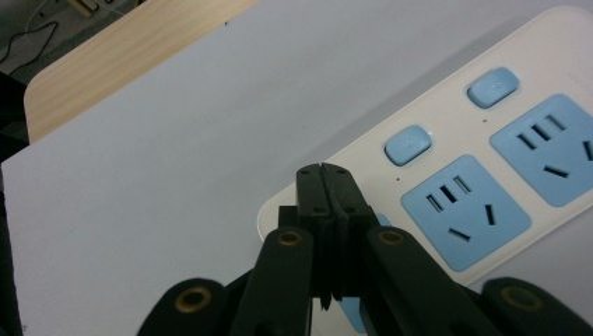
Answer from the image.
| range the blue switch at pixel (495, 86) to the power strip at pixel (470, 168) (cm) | 3.6 |
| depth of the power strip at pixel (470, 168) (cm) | 11.8 |
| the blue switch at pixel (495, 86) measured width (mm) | 13 |
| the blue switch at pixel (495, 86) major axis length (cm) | 1.9 |
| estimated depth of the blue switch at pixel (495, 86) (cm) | 12.3 |
